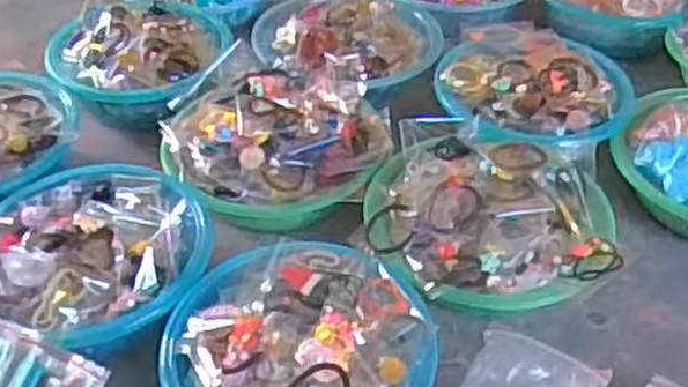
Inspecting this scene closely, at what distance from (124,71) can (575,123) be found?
20.57 inches

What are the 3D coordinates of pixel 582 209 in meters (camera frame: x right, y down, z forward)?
(0.232, 0.016, 0.840)

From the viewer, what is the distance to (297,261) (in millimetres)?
782

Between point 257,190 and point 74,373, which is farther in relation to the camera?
point 257,190

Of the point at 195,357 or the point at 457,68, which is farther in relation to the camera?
the point at 457,68

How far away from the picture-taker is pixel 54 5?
51.50 inches

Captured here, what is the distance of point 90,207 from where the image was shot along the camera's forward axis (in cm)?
83.9

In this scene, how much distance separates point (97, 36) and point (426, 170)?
0.442 m

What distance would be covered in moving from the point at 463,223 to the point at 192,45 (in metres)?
0.447

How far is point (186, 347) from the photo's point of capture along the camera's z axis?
716 mm

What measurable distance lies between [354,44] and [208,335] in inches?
18.55

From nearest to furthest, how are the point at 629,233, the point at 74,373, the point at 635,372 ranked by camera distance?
the point at 74,373 < the point at 635,372 < the point at 629,233

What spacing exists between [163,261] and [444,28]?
537 millimetres

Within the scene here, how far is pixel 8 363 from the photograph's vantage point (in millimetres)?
669

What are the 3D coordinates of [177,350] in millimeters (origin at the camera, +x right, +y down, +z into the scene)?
(-136, 129, 716)

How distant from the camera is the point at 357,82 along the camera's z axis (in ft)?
3.135

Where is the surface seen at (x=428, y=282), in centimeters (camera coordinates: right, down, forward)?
(7.6, 8.0, 78.7)

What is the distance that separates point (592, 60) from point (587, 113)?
4.90 inches

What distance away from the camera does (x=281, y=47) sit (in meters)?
1.093

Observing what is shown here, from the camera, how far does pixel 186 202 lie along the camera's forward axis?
2.760 feet

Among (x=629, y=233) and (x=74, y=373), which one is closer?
(x=74, y=373)

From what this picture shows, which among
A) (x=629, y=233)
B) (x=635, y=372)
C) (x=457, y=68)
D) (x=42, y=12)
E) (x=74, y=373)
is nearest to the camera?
(x=74, y=373)

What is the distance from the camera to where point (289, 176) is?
88.1 cm
